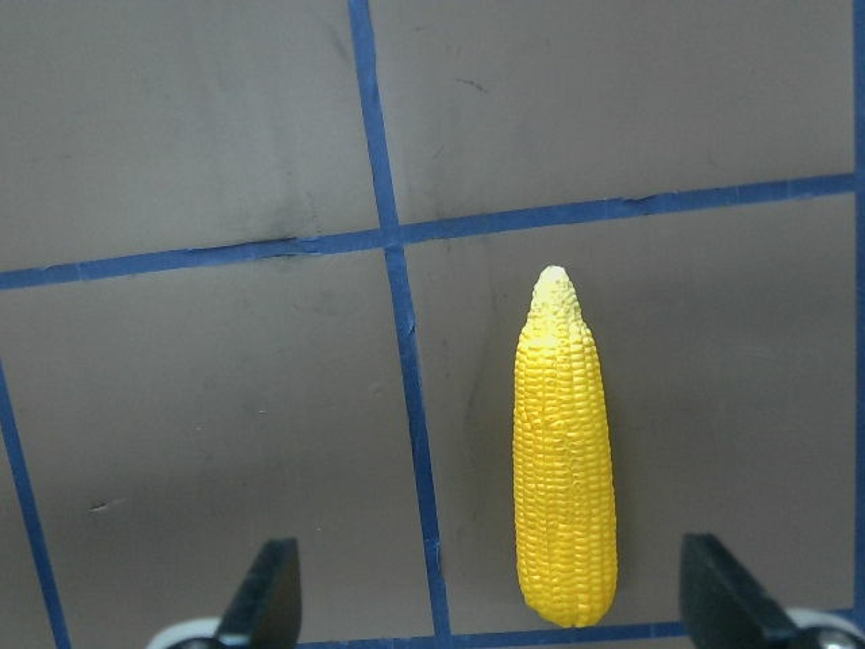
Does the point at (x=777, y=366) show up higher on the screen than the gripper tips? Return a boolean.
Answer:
True.
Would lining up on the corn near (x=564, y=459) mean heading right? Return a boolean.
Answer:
True
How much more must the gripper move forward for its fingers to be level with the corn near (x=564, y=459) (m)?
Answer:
Something like 0.137m.
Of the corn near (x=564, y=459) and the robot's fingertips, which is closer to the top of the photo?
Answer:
The corn near (x=564, y=459) is closer to the top edge than the robot's fingertips.
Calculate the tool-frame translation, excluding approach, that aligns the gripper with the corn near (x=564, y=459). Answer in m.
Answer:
It's 0.049m right and 0.020m down.
